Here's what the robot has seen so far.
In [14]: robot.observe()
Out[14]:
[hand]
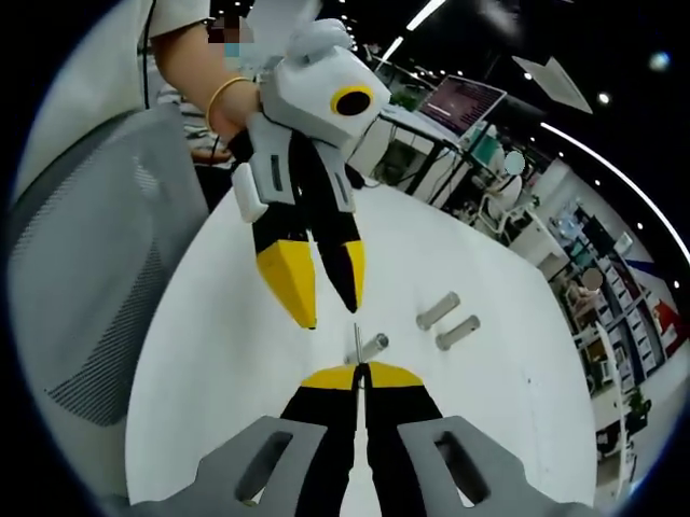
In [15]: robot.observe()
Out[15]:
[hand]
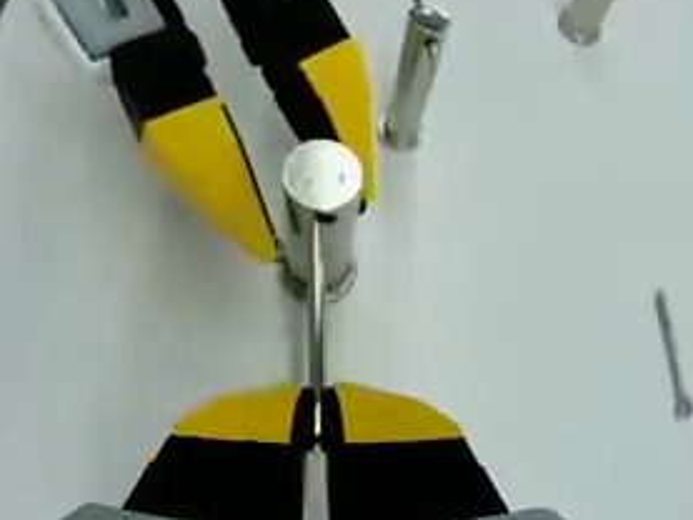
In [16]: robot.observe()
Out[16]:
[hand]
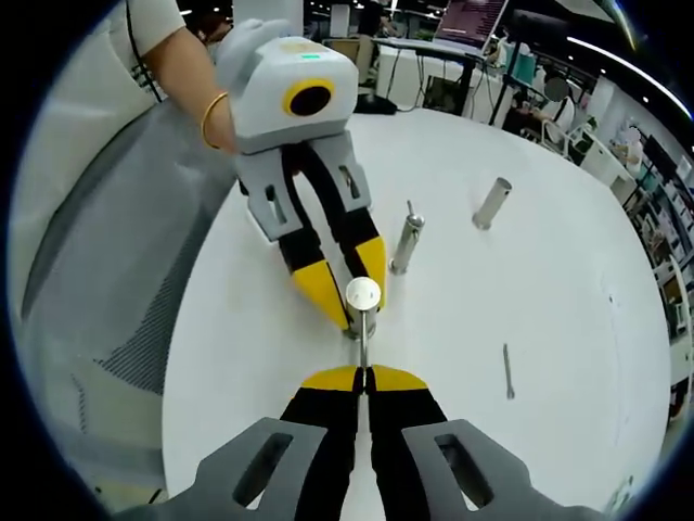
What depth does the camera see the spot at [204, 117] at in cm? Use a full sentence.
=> Measured from the camera, the spot at [204, 117] is 13 cm away.
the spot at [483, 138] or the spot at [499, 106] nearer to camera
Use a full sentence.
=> Checking the spot at [483, 138] against the spot at [499, 106], the one with less depth is the spot at [483, 138].
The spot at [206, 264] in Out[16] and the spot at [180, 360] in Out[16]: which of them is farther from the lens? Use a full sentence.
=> Ranking the spot at [206, 264] in Out[16] and the spot at [180, 360] in Out[16] by depth, the farther comes out as the spot at [206, 264] in Out[16].
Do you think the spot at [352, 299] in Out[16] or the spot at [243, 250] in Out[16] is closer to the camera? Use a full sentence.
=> The nearer to the camera, of the spot at [352, 299] in Out[16] and the spot at [243, 250] in Out[16], is the spot at [352, 299] in Out[16].
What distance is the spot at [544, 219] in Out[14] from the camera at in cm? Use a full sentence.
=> From where the picture was taken, the spot at [544, 219] in Out[14] is about 399 cm away.
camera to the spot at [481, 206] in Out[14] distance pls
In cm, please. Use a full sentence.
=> From the lens, the spot at [481, 206] in Out[14] is about 202 cm away.
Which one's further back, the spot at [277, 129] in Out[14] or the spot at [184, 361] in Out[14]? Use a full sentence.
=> Ranking the spot at [277, 129] in Out[14] and the spot at [184, 361] in Out[14] by depth, the farther comes out as the spot at [184, 361] in Out[14].
